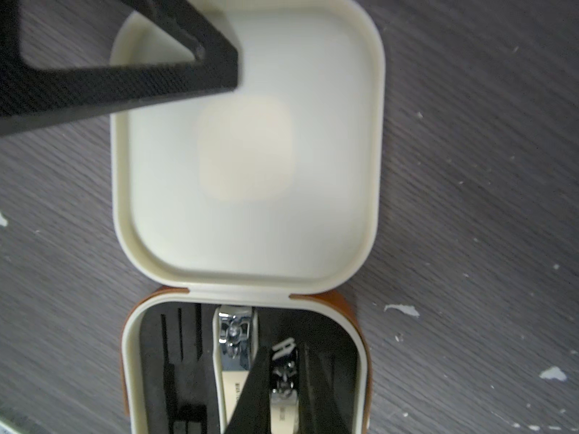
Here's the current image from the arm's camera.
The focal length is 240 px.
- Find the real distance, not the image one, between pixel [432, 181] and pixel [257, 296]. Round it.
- 9 centimetres
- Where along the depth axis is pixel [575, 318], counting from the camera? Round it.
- 10 centimetres
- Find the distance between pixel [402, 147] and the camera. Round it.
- 10 centimetres
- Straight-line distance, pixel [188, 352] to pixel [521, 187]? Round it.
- 16 centimetres
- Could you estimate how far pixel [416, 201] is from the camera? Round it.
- 10 centimetres
